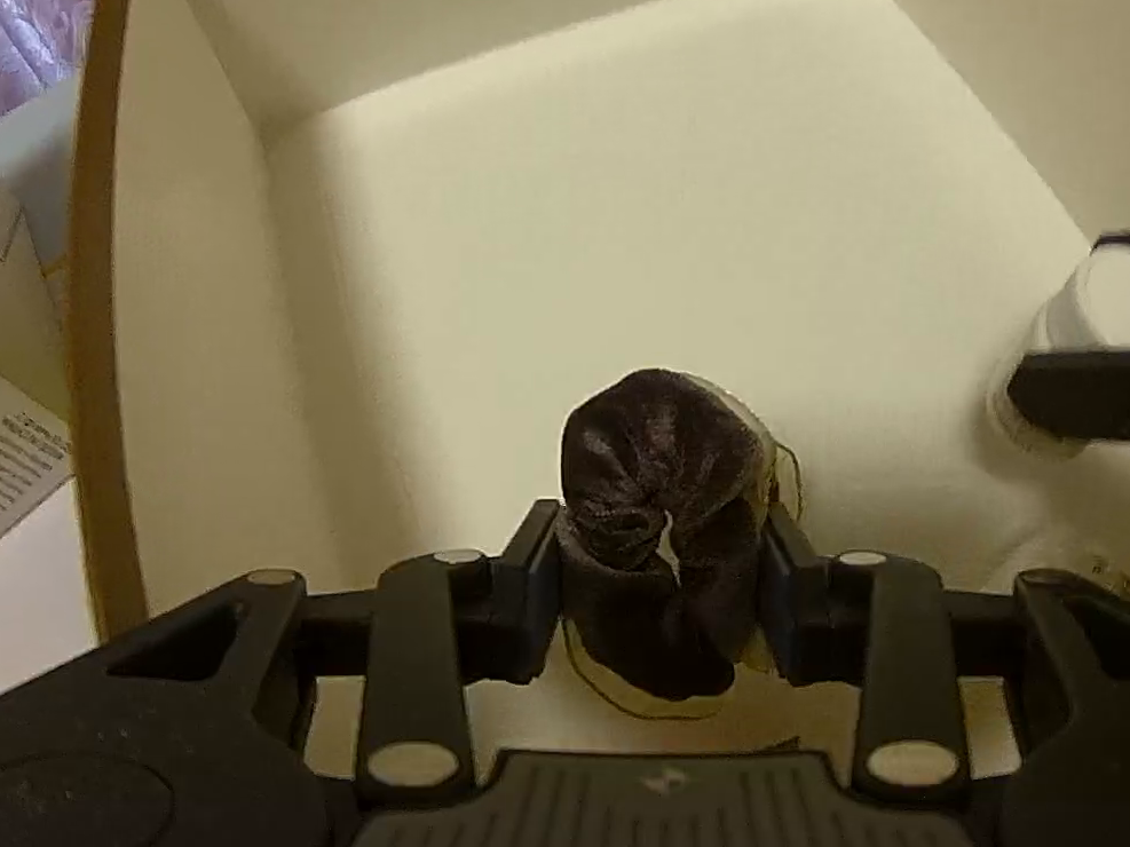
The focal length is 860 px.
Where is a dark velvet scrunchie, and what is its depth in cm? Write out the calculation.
Position in the image: (657, 450)
Endpoints: (639, 689), (678, 373)
Size in the image = √((678 - 639)² + (689 - 373)²) = 318 px
Real size ≈ 5.3 cm
Depth = focal length × real size / size in the image = 860 × 5.3 / 318 = 14.3 cm
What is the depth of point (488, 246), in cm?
25.7
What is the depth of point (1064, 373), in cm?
13.7
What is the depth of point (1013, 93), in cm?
26.2
